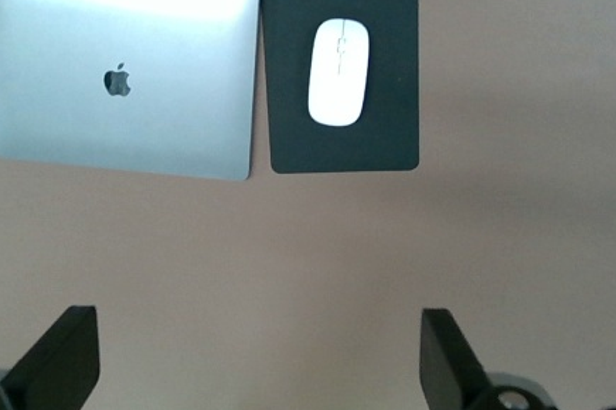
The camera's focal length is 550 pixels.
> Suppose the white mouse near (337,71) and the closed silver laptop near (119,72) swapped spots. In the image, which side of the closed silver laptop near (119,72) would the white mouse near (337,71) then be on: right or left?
Left
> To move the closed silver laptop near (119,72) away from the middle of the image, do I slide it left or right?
Left
